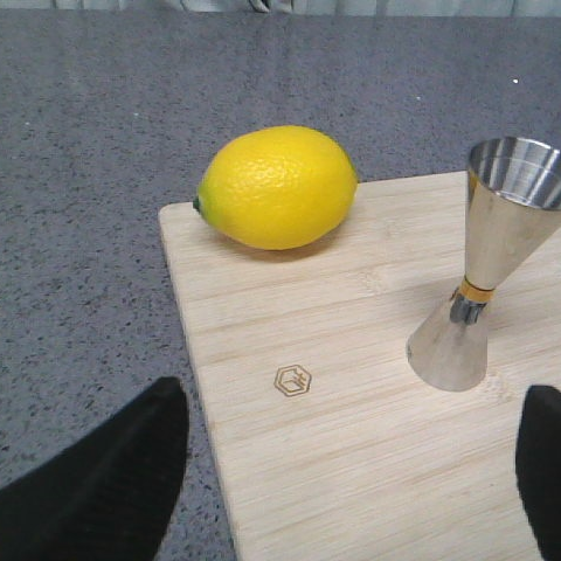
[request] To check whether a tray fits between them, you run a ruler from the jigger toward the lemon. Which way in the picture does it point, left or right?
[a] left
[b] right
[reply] a
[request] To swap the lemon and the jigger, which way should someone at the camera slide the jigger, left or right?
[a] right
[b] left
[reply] b
